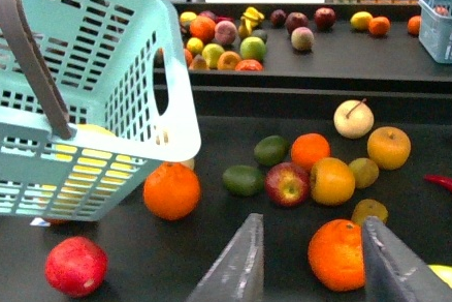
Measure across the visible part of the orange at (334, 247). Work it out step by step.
Real span ≈ 9.8 cm
Edge pixels: (332, 220), (338, 292)
Span in the image = √((338 - 332)² + (292 - 220)²) = 72 px
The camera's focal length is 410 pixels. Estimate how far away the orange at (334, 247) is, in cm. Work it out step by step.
Depth = focal length × real span / span in the image = 410 × 9.8 / 72 = 55.8 cm
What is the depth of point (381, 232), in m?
0.089
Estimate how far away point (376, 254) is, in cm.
8.6
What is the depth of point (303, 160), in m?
0.814
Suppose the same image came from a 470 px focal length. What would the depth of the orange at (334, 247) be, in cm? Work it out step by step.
Depth = focal length × real span / span in the image = 470 × 9.8 / 72 = 64.0 cm
